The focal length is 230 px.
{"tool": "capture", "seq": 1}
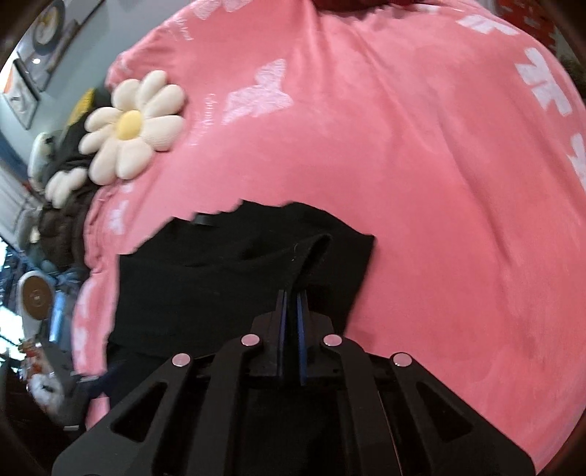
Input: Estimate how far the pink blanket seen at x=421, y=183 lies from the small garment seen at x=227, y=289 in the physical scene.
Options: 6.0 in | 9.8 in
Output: 9.8 in
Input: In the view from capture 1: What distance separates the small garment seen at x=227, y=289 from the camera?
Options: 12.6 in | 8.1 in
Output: 8.1 in
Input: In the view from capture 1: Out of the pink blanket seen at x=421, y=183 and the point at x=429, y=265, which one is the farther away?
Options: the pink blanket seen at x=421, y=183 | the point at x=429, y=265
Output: the pink blanket seen at x=421, y=183
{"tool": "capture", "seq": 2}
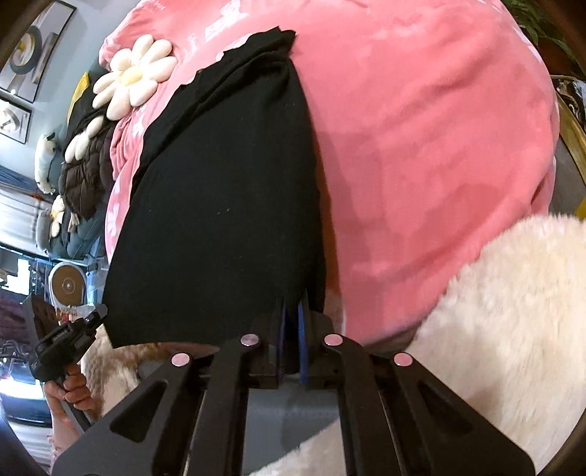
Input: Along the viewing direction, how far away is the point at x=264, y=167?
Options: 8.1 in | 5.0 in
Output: 8.1 in
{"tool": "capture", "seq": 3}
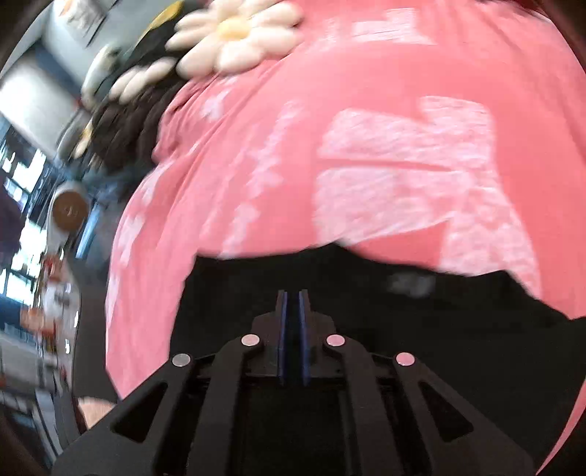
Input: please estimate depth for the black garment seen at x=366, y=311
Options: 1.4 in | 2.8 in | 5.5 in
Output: 5.5 in
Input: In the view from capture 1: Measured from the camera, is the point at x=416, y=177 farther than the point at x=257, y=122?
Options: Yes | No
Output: No
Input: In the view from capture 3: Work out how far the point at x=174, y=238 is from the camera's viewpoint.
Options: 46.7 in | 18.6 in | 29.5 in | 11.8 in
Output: 11.8 in
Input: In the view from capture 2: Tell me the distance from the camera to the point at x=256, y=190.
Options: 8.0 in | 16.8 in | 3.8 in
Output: 8.0 in
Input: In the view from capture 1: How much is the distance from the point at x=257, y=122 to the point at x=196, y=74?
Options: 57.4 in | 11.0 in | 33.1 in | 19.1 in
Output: 19.1 in
